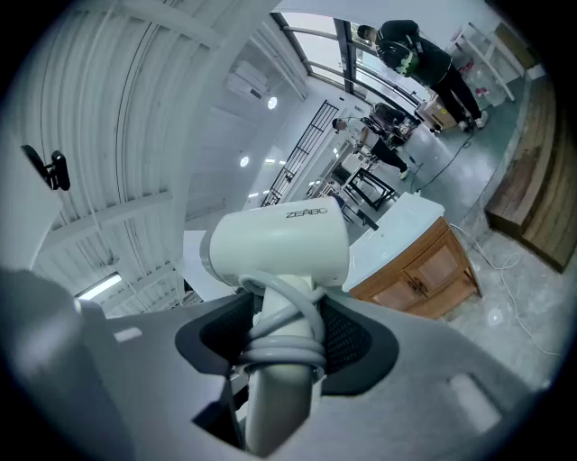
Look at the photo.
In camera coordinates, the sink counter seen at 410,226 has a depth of 0.47 meters.
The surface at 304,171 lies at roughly 5.84 meters from the camera.
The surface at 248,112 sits 4.41 meters from the camera.
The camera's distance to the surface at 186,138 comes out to 1.03 meters.
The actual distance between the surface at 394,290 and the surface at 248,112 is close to 6.62 meters.
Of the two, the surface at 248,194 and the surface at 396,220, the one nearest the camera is the surface at 396,220.
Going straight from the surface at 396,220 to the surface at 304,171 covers 5.80 meters.
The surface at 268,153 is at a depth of 6.74 meters.
